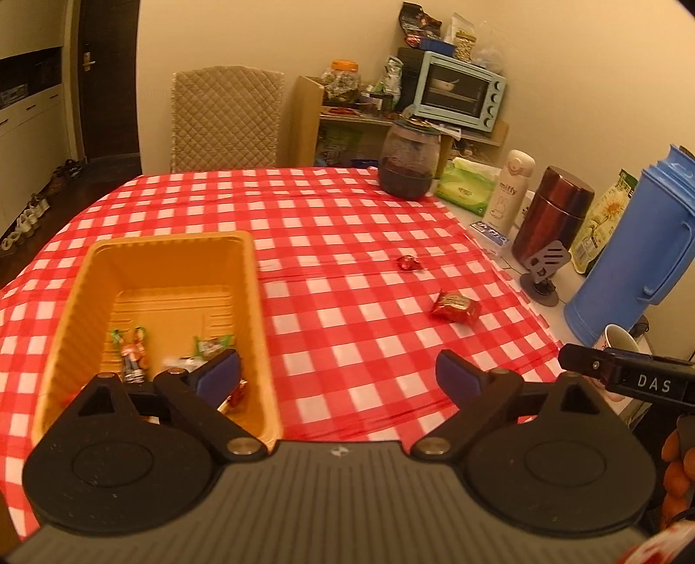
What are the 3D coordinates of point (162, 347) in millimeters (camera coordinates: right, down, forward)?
(-195, 82, 316)

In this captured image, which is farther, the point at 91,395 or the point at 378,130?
the point at 378,130

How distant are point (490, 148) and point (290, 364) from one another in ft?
4.908

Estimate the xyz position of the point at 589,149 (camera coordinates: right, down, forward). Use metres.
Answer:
(0.921, -0.458, 0.855)

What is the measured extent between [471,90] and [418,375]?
4.536 feet

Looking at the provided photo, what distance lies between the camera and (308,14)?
1.073m

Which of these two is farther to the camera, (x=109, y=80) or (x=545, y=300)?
(x=109, y=80)

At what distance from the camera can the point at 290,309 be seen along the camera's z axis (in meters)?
0.394

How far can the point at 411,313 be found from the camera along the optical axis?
422mm

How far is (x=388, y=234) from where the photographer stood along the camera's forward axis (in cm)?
56.9

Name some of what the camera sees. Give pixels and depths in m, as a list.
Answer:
- small red candy (408, 263): 0.486 m
- larger red packet (455, 305): 0.406 m
- quilted chair (226, 118): 1.098 m
- yellow plastic tray (256, 303): 0.305 m

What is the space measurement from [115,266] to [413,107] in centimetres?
125.5

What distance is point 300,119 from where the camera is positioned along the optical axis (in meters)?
1.246

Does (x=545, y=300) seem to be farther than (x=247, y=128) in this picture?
No

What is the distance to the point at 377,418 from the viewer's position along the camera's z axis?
0.975 ft

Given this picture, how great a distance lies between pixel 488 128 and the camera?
4.347 ft

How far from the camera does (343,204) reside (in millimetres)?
627

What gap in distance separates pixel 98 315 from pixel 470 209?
2.458 feet
